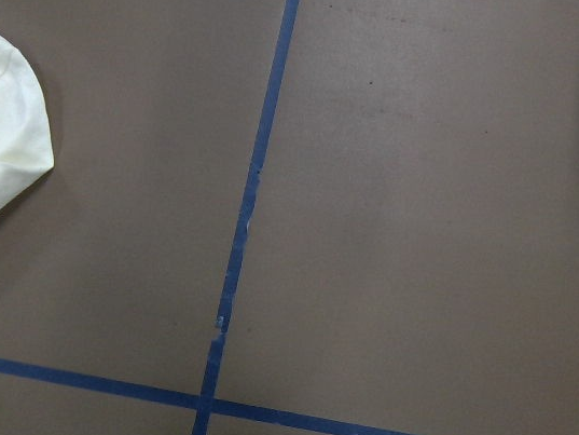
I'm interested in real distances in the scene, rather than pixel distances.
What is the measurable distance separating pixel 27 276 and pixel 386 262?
268mm

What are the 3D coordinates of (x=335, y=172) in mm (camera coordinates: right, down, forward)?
(36, -35, 388)

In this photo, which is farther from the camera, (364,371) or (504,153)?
(504,153)

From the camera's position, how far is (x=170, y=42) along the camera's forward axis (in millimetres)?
400

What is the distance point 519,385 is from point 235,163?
27.2cm

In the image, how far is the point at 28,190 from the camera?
0.38 metres

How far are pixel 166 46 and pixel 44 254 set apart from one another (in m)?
0.19

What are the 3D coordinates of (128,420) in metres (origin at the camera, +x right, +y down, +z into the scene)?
(-0.115, 0.145, 0.359)

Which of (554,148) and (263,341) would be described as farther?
(554,148)

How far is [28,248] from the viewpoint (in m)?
0.38

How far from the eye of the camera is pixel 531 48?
40.5cm

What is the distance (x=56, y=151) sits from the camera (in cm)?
38.8

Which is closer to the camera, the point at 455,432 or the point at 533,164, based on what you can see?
the point at 455,432

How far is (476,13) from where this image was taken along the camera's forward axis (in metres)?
0.41

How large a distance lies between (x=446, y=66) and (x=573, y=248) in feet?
0.57

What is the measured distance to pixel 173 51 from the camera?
0.40 meters

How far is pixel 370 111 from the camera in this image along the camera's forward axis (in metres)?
0.40

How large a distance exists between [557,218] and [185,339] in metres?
0.30

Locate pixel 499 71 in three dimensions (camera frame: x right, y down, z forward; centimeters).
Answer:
(17.1, -11.8, 40.2)

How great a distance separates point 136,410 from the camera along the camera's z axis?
0.36 m

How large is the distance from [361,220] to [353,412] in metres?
0.14
